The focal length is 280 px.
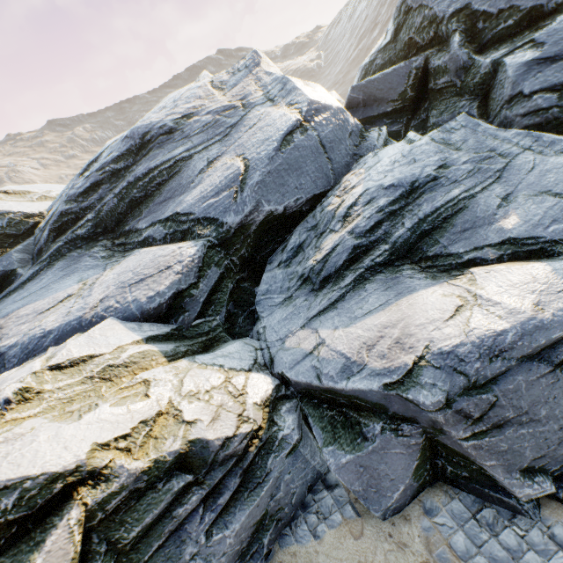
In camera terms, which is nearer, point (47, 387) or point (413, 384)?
point (413, 384)

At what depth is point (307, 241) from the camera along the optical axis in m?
6.81

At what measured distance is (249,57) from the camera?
11.6 m

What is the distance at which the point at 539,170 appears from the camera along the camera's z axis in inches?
180

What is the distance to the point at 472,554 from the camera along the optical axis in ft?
11.2

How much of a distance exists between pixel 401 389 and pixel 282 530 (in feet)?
9.83

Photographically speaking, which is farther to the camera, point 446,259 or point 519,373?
point 446,259

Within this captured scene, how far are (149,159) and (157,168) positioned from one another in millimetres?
679

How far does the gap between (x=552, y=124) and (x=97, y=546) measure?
423 inches

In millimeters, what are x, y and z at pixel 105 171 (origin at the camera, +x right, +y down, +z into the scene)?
(-6442, -4032, 10281)

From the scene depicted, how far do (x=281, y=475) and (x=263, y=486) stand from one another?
30cm

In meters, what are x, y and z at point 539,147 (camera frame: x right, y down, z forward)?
(4.47, -2.32, 4.87)

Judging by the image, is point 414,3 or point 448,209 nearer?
point 448,209

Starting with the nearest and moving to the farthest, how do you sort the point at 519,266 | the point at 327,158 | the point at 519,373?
the point at 519,373 → the point at 519,266 → the point at 327,158

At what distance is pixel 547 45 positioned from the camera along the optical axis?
255 inches

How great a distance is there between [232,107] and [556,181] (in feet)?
29.9

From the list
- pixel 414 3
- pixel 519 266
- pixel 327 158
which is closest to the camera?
pixel 519 266

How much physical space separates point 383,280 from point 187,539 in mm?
4711

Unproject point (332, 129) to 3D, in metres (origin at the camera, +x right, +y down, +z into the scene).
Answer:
(1.39, -4.16, 7.72)

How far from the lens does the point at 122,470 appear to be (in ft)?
10.9

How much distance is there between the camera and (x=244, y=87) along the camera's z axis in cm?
1041

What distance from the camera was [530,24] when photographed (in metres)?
7.15

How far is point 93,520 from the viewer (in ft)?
10.5
